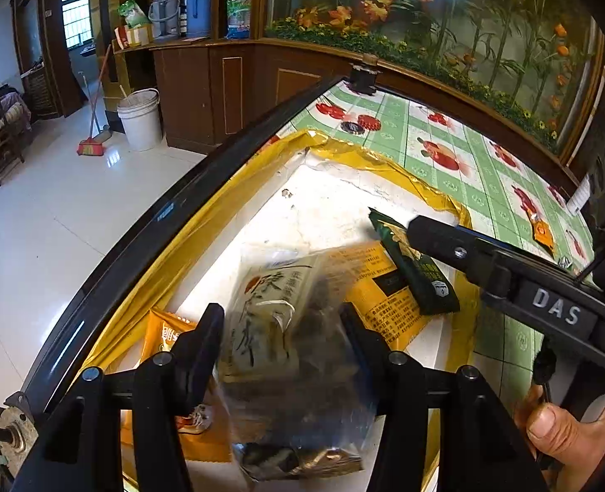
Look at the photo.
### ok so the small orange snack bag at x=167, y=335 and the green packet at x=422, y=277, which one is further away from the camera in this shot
The green packet is deeper.

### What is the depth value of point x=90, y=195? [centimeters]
117.1 cm or so.

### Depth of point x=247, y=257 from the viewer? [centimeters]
Point x=247, y=257 sits about 18.6 cm away.

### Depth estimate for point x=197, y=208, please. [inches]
The camera is 8.1 in from point x=197, y=208.

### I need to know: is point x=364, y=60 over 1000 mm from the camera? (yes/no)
no

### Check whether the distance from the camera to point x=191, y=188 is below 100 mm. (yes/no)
no

